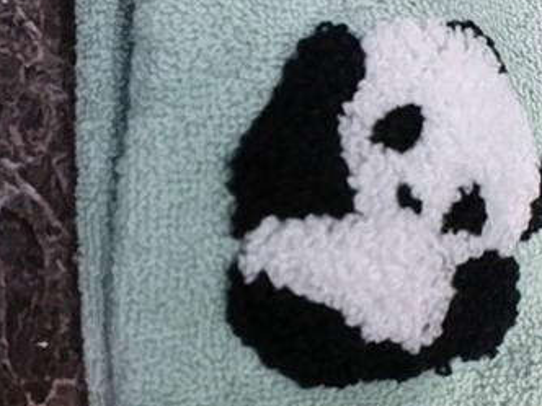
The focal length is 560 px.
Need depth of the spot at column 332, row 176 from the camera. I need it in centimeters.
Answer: Approximately 8.7 centimeters.
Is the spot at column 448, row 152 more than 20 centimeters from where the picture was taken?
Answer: no
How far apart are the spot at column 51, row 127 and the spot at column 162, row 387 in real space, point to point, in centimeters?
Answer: The distance is about 5.7 centimeters.
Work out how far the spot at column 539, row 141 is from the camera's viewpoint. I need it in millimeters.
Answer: The camera is 95 millimeters from the spot at column 539, row 141.
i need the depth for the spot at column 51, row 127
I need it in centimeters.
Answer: Approximately 10.7 centimeters.
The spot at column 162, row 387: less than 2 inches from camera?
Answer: no
